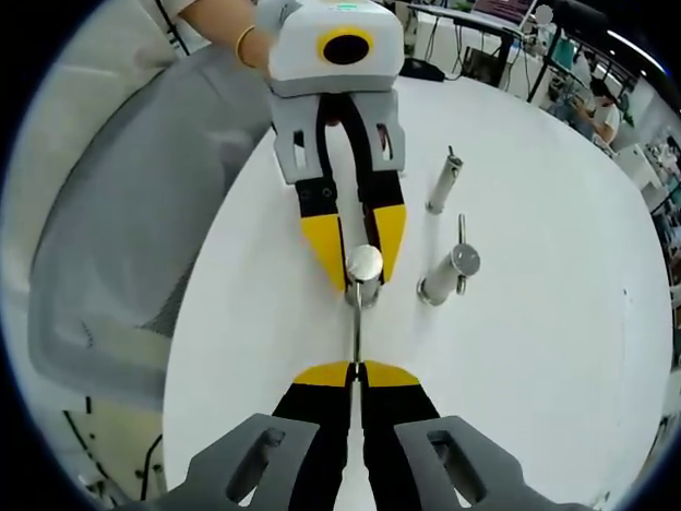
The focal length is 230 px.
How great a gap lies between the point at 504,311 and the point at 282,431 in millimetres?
193

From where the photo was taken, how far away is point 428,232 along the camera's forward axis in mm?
195

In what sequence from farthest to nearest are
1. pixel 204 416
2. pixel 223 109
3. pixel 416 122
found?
pixel 416 122, pixel 223 109, pixel 204 416

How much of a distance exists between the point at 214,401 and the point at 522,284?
293mm

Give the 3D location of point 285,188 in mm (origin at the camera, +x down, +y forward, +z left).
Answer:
(-68, 224, 56)

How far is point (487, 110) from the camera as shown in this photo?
0.958 feet

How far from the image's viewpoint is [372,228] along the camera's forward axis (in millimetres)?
140

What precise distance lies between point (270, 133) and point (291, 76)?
209 mm

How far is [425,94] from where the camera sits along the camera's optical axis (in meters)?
0.306

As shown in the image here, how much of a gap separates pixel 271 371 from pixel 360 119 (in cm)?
18.3

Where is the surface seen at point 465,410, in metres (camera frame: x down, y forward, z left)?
(0.120, 0.130, -0.095)

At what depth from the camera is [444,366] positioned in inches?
5.81

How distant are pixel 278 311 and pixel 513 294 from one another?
0.205 m

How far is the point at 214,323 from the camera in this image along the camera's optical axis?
0.171 metres

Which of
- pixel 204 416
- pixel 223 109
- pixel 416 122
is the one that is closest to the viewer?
pixel 204 416

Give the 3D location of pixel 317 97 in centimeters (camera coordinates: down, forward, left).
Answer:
(-9.1, 11.0, 1.4)

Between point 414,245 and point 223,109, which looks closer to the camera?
point 414,245

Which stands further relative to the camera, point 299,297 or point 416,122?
point 416,122

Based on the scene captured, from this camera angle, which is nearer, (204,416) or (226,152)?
(204,416)

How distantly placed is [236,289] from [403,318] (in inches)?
5.46

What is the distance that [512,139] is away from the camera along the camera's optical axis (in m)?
0.258

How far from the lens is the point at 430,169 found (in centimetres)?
22.6

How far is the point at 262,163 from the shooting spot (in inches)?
9.56
